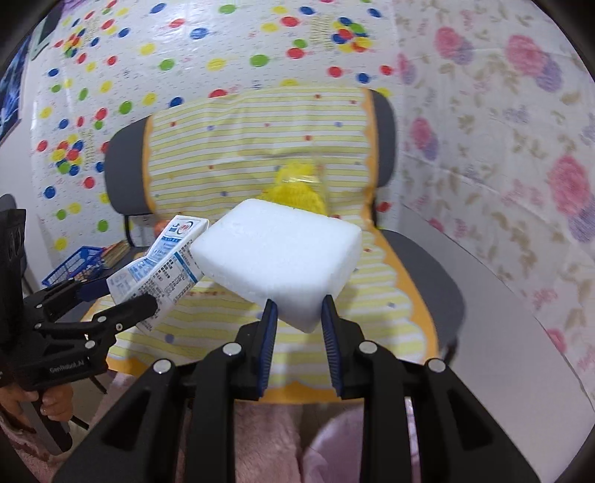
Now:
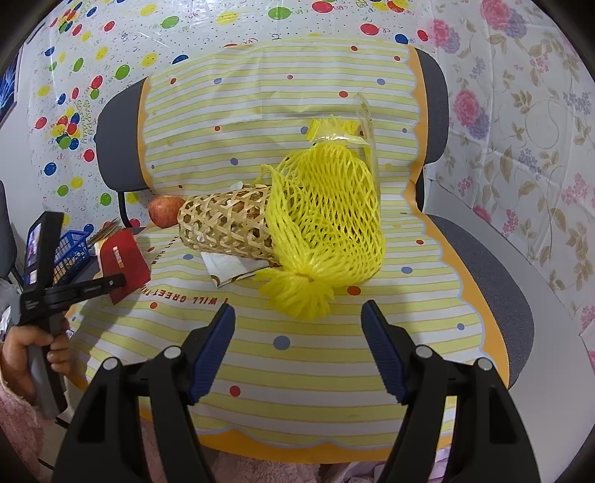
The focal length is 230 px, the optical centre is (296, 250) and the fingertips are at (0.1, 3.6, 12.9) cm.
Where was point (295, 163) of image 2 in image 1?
[268, 196]
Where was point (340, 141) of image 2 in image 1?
[299, 180]
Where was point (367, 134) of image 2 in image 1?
[323, 173]
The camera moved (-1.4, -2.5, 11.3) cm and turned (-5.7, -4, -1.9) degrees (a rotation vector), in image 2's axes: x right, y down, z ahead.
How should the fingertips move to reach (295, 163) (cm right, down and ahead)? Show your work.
Match in image 1: (268, 196)
Lens distortion: small
Corrected for the turn = (268, 196) rotated by (5.7, 4, 1.9) degrees = (286, 171)
Parallax in x = 286 − 295 = -9 px, too small to triangulate
Estimated depth ≈ 27.1 cm
Right of the camera ≈ -0.2 cm
Down from the camera ≈ -10.9 cm
From the fingertips = (right, down, depth) − fingertips = (-0.2, -10.9, 27.1) − (0.1, 3.6, 12.9) = (-0.3, -14.5, 14.2) cm
Between the fingers? no
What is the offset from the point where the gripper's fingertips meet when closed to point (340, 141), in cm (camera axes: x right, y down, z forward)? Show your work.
Match in image 1: (299, 180)
Lens distortion: too large to triangulate
Estimated depth ≈ 22.8 cm
Right of the camera ≈ 4.8 cm
Down from the camera ≈ -12.0 cm
From the fingertips = (right, down, depth) − fingertips = (4.8, -12.0, 22.8) − (0.1, 3.6, 12.9) = (4.7, -15.6, 9.9) cm
Between the fingers? no
